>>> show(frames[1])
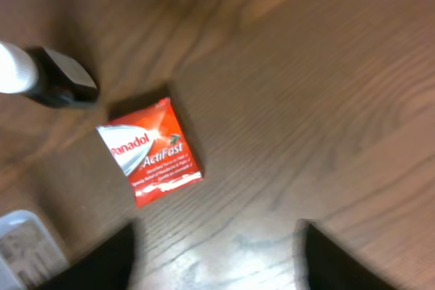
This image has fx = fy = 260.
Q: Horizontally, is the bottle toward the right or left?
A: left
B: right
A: A
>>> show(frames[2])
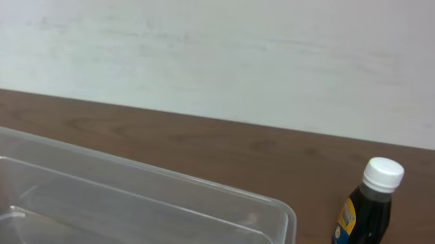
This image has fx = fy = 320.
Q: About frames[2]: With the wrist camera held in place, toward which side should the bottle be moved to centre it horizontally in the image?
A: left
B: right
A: A
